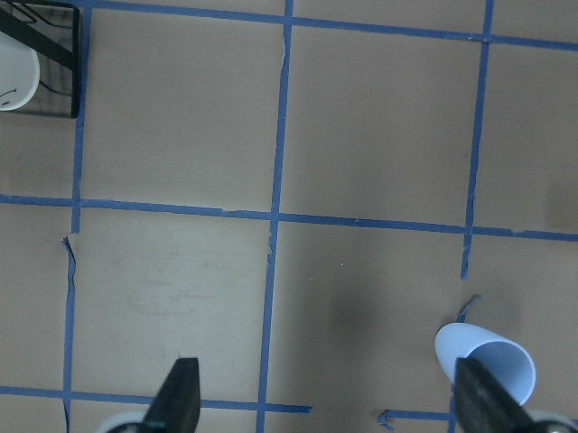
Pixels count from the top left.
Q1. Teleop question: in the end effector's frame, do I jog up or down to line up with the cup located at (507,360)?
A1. Down.

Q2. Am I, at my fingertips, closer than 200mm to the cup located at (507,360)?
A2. No.

